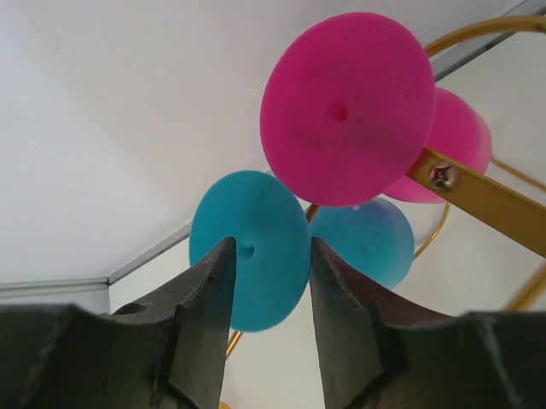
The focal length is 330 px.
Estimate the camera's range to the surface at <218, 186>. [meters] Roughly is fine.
0.17 m
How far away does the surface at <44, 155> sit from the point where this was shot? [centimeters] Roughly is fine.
41 cm
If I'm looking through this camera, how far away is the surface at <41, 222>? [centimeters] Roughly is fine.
56 cm
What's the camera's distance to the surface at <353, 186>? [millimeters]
123 mm
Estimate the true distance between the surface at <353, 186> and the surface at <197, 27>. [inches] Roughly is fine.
10 in
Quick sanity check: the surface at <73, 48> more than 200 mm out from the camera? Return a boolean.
true
